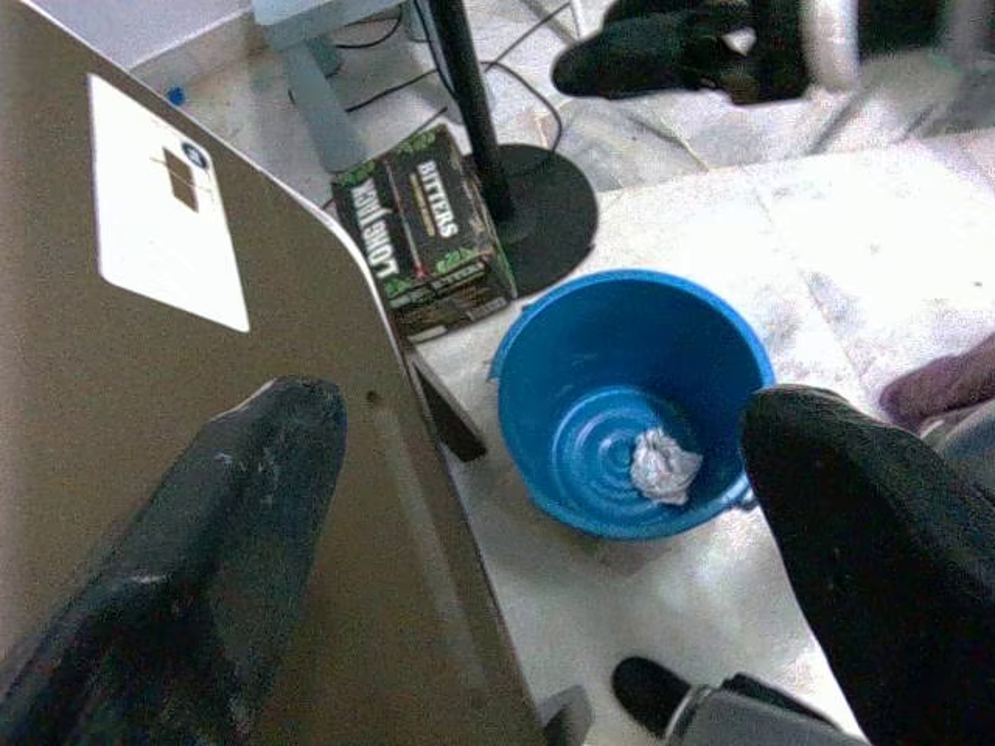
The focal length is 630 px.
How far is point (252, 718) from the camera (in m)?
0.072
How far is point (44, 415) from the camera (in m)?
0.142
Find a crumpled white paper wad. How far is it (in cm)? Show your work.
Location: (667, 463)
Opposite edges: (651, 499), (672, 437)
Apparent size = √((672 − 651)² + (499 − 437)²) = 65 px
True size ≈ 8.2 cm
Depth = focal length × true size ÷ apparent size = 630 × 8.2 ÷ 65 = 79.5 cm
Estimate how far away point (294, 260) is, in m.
0.280
